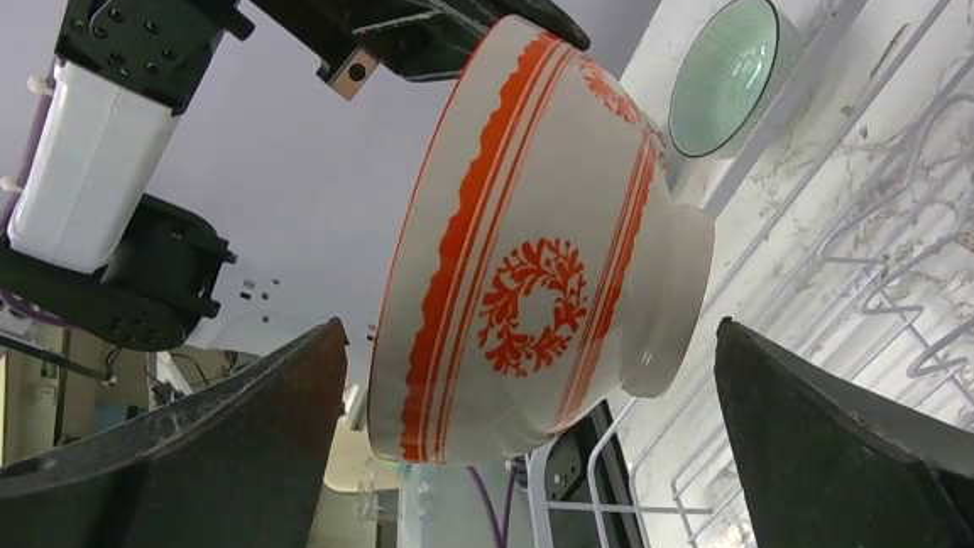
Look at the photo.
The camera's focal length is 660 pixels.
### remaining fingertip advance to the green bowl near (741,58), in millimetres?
329 millimetres.

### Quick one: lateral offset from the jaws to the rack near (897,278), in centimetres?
18.9 centimetres to the right.

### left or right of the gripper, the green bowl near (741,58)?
Right.

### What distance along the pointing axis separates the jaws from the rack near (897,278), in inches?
5.0 inches.

